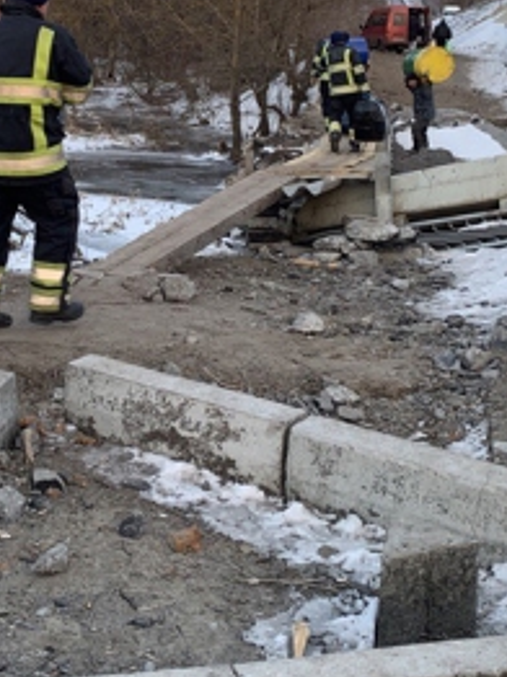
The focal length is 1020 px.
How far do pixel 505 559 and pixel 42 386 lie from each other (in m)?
2.17

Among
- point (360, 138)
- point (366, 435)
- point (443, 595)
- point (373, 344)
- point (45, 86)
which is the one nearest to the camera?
point (443, 595)

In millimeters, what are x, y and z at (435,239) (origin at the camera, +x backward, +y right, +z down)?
(-9243, 1604, -899)

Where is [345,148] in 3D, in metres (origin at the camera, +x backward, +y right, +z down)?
(-11.44, 1.04, -2.14)

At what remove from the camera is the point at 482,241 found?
8965 millimetres

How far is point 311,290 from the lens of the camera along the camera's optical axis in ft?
25.6

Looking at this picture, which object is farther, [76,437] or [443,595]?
[76,437]

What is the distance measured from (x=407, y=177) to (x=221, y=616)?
717 cm

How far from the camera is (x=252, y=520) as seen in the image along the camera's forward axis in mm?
3731

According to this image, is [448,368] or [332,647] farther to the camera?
[448,368]

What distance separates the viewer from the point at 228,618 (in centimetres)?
311

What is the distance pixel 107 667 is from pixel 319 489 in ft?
3.90

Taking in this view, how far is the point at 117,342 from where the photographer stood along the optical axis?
17.1 ft

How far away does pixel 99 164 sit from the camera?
16600 mm

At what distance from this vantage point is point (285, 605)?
3204 mm

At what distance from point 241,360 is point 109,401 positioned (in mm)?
1109

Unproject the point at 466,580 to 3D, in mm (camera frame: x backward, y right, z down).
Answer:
(-2915, 550, 619)

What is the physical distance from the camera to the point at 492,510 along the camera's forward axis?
339 centimetres

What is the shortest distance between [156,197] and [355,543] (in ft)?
34.0

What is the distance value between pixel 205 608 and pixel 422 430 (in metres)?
1.82

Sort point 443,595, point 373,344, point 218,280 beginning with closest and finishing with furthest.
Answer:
point 443,595, point 373,344, point 218,280

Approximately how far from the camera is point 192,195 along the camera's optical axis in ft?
46.0

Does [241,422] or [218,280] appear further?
[218,280]
